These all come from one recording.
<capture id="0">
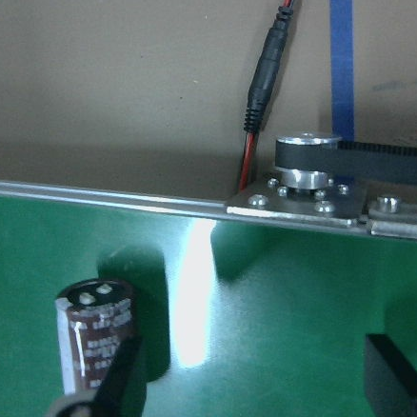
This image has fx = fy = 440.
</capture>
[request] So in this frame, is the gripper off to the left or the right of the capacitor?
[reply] right
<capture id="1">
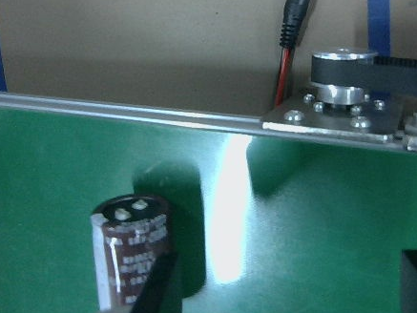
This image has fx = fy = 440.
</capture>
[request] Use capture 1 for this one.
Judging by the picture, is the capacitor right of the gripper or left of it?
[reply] left
